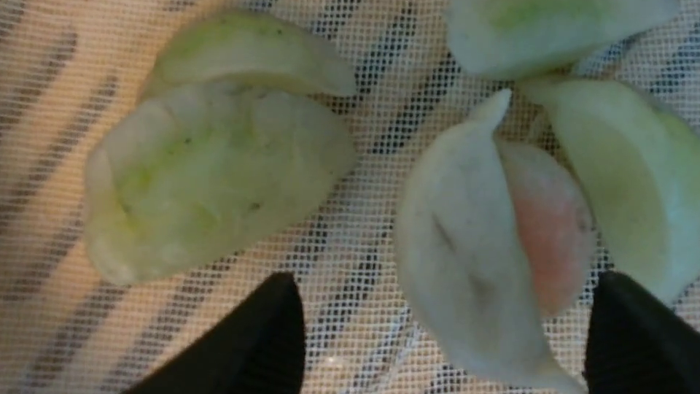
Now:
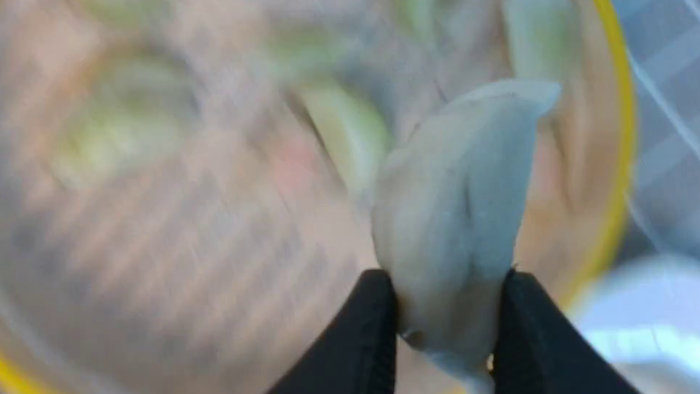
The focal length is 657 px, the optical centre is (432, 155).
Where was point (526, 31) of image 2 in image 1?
out of view
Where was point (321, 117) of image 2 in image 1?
[581, 144]
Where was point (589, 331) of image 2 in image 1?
out of view
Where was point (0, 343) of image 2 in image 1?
out of view
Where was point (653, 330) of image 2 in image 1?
out of view
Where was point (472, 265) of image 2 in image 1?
moved
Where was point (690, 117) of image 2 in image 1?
out of view
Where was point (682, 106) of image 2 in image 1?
out of view
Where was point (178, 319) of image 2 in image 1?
out of view
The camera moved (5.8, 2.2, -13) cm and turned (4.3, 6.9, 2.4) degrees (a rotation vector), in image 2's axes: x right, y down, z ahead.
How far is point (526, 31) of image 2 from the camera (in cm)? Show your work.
Same point in image 1: out of view, so can't triangulate
Depth: about 27.7 cm
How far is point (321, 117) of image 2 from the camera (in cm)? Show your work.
Same point in image 1: (581, 144)
Lens distortion: small
Without the rotation = (581, 144) rotated by (-4.3, -6.9, -2.4) degrees = (500, 189)
Parallax in x = 500 - 321 = 179 px
Pixels from centre = 500 - 432 = 68 px
Depth = (focal length * move right - pixels from centre * move ahead) / parallax = (657 * 5.8 - 68 * (-13)) / 179 = (3810.6 - (-884)) / 179 = 4694.6 / 179 = 26.2 cm
